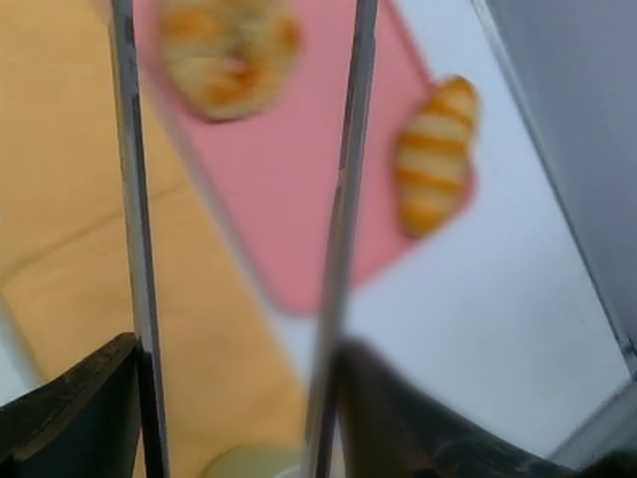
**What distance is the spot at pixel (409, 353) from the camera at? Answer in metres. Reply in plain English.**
The estimated depth of the spot at pixel (409, 353) from the camera is 0.514 m.

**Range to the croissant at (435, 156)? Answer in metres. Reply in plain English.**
The distance from the camera to the croissant at (435, 156) comes out to 0.498 m.

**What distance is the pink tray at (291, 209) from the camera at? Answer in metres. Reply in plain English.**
The pink tray at (291, 209) lies at roughly 0.474 m from the camera.

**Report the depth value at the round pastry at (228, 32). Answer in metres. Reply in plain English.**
The round pastry at (228, 32) lies at roughly 0.425 m from the camera.

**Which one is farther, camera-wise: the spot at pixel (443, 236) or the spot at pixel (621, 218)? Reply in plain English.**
Between the spot at pixel (443, 236) and the spot at pixel (621, 218), the object deeper in the scene is the spot at pixel (621, 218).

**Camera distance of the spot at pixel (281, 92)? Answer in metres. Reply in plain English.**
The depth at the spot at pixel (281, 92) is 0.480 m.

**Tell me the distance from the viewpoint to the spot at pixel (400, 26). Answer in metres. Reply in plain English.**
From where the picture was taken, the spot at pixel (400, 26) is about 0.543 m away.

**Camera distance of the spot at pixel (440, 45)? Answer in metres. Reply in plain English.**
The picture puts the spot at pixel (440, 45) at a depth of 0.568 m.

